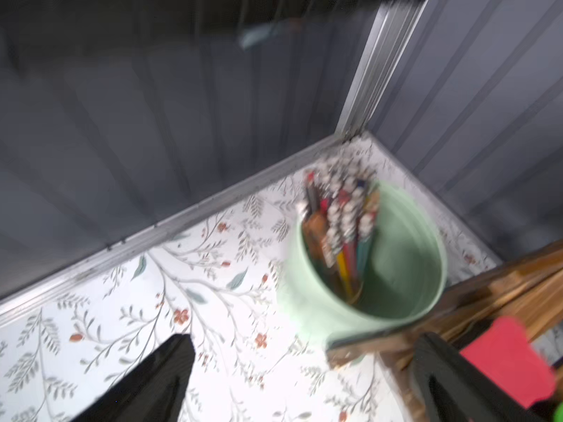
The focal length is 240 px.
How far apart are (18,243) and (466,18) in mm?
568

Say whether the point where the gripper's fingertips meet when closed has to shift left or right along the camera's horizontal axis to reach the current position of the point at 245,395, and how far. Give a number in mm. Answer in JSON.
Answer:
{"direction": "left", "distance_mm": 43}

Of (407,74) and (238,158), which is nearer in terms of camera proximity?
(238,158)

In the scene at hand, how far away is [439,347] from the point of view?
79 millimetres

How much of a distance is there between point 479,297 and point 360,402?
0.17m

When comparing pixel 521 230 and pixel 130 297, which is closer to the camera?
pixel 130 297

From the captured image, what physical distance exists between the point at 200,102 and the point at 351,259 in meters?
0.21

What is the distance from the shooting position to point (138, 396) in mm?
69

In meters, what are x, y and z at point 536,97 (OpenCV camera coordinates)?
(0.313, -0.131, 0.265)

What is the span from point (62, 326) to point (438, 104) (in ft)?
1.80

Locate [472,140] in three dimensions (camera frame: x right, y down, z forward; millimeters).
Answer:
(292, -102, 339)

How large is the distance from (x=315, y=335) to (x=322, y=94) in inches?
12.66

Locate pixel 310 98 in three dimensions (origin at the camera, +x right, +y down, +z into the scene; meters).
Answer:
(0.045, -0.160, 0.356)

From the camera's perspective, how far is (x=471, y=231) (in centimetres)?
36.3

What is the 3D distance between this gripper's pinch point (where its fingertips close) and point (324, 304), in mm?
60

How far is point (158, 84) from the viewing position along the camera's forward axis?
8.56 inches

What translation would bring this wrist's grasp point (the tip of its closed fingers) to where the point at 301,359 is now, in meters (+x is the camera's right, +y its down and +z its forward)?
(0.014, 0.101, 0.162)

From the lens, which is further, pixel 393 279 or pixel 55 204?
pixel 55 204

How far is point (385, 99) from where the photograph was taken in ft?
1.38

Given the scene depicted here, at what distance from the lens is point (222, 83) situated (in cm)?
25.2

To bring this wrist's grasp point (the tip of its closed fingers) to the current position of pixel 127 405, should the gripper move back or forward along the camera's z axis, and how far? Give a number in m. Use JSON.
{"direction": "back", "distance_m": 0.029}

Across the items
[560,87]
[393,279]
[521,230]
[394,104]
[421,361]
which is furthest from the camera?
[394,104]

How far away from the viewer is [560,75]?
9.56 inches

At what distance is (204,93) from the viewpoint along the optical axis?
248mm

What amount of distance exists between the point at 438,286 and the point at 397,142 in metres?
0.36

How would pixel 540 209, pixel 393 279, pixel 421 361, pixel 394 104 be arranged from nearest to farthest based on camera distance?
pixel 421 361 < pixel 393 279 < pixel 540 209 < pixel 394 104

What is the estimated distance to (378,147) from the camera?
43.8cm
